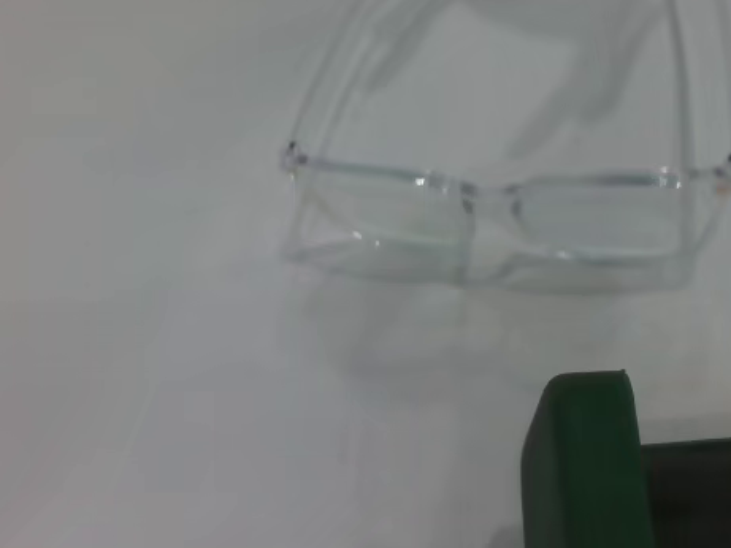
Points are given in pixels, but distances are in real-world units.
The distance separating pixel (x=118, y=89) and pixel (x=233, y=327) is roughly 0.142 metres.
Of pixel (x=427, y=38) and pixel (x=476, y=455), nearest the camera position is pixel (x=476, y=455).
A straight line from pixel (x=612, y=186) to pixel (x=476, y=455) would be 0.105 metres long.
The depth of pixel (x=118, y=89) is 0.428 metres.
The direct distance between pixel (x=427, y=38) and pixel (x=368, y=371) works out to 0.145 metres.
